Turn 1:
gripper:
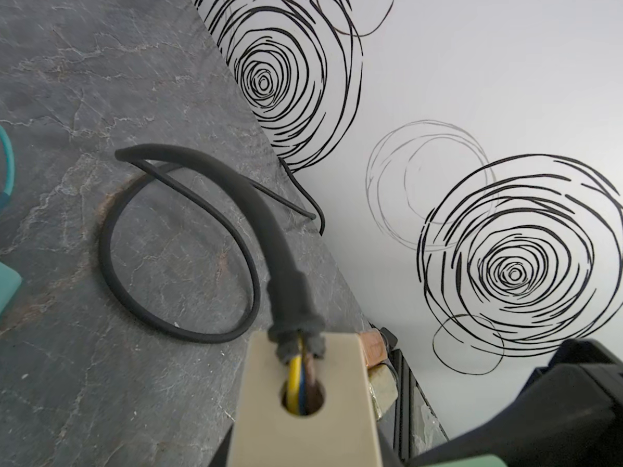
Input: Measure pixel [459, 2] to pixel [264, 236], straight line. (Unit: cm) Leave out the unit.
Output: 54.5
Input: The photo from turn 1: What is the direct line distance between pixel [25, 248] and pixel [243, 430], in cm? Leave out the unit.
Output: 19.2
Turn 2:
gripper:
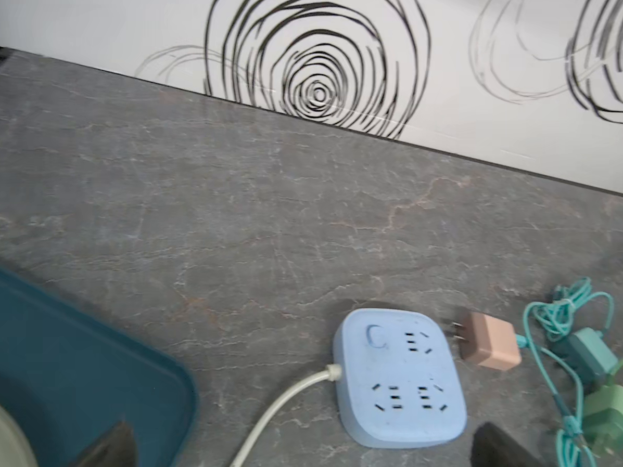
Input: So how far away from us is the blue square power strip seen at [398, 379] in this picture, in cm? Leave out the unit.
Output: 27.1
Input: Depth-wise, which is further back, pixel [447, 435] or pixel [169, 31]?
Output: pixel [169, 31]
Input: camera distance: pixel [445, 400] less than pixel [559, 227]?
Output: yes
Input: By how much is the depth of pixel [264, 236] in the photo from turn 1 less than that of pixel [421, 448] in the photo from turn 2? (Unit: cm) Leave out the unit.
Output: 18.6
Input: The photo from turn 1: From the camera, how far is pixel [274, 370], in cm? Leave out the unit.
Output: 7.9
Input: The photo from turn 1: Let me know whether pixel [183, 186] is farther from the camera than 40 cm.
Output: no
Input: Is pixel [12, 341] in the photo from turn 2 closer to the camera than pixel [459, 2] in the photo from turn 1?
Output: yes
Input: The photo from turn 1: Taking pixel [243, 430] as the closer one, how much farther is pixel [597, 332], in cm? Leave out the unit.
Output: 50.3
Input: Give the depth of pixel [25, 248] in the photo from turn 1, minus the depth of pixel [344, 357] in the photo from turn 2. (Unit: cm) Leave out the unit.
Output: -8.1
